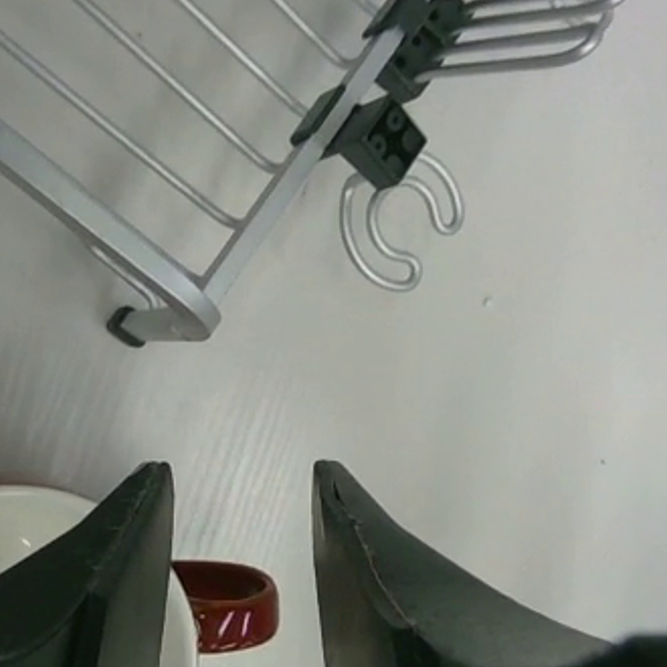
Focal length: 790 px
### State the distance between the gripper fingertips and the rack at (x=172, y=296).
Something like 68 mm.

